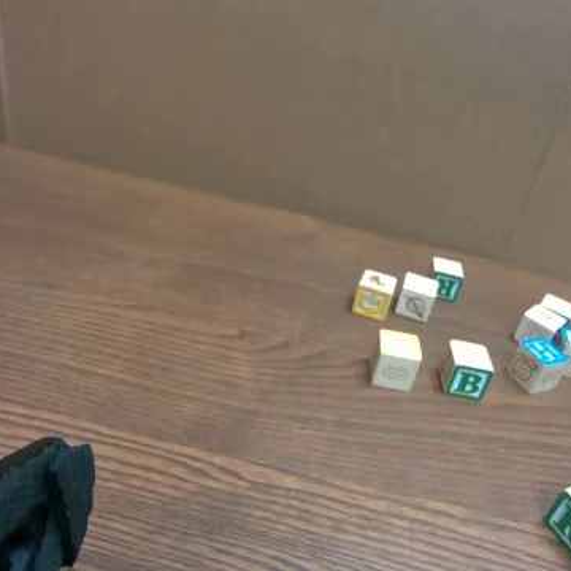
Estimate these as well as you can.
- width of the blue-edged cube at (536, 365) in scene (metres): 0.039
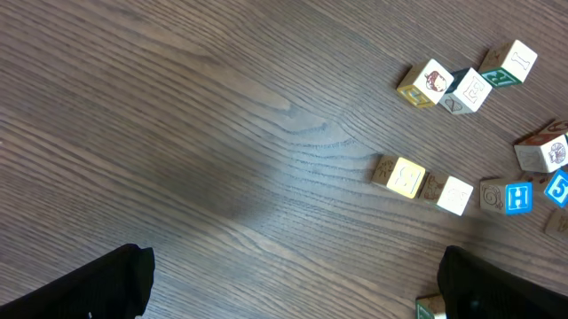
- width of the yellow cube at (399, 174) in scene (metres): 0.041
